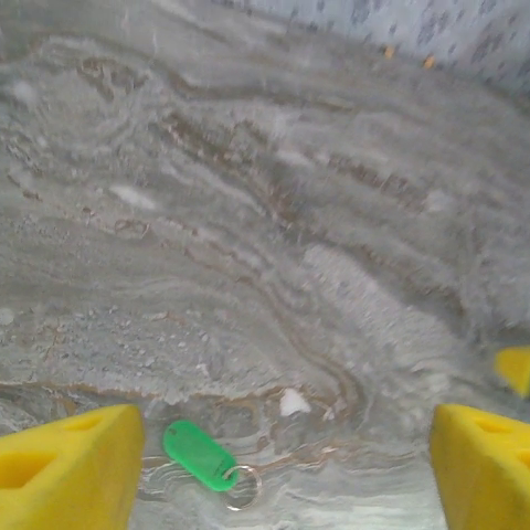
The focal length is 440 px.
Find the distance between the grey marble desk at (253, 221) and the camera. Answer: 13.5 inches
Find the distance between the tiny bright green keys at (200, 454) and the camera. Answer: 9.6 inches
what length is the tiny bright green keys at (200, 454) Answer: 2.0 inches
